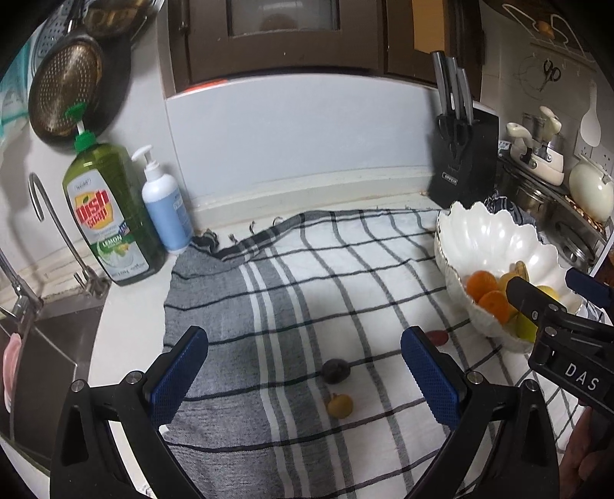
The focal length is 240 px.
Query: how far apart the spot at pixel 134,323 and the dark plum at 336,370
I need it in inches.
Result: Around 11.0 in
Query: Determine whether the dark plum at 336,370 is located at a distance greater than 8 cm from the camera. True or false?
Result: True
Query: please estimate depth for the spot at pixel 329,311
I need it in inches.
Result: Around 10.8 in
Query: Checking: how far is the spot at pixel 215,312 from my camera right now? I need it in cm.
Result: Around 27.4 cm
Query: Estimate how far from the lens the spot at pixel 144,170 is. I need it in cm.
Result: Around 26.7 cm
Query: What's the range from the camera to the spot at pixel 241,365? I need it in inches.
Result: Around 8.9 in
